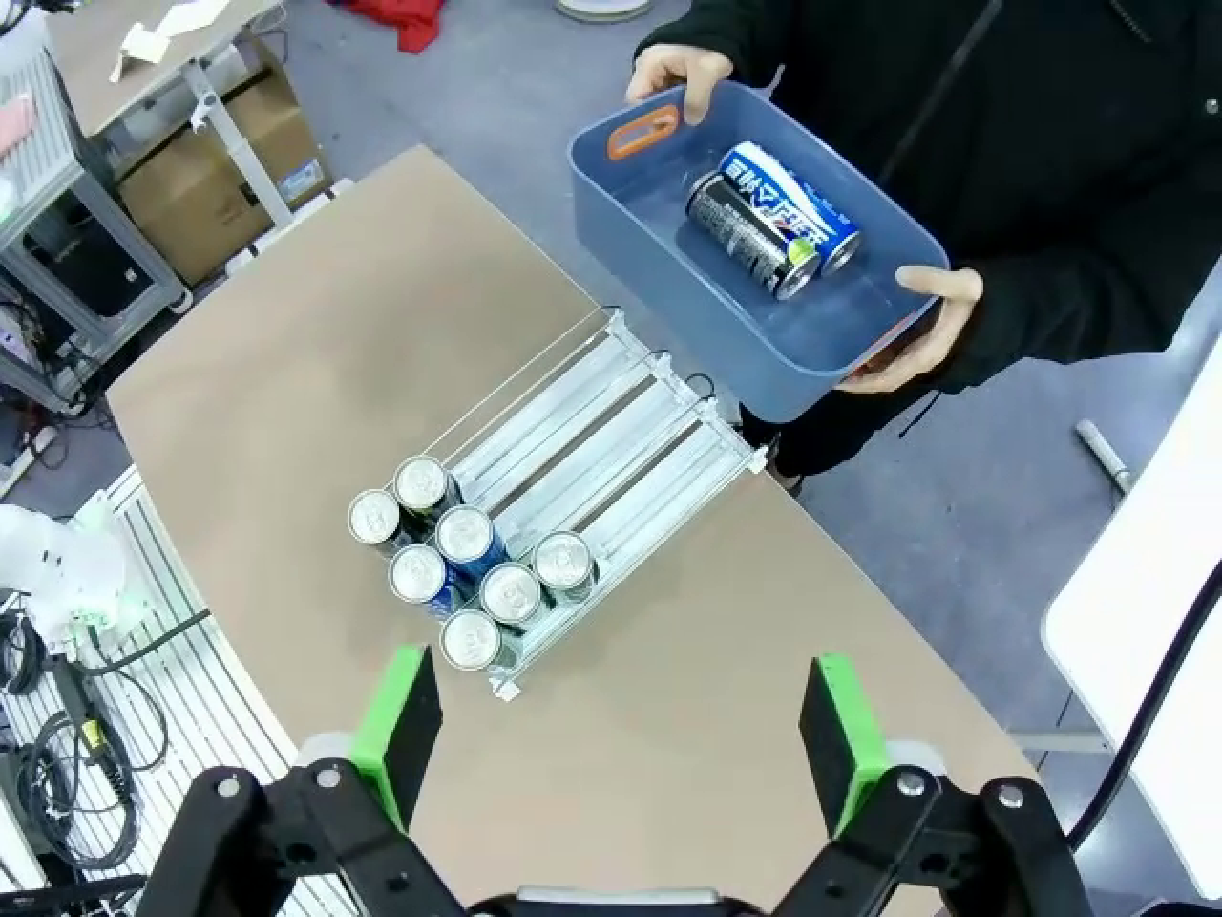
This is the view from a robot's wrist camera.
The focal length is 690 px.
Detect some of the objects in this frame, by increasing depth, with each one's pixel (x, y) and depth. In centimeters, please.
white table: [1110, 629], 69.0 cm
metal can rack: [613, 447], 75.5 cm
cardboard box: [188, 197], 158.6 cm

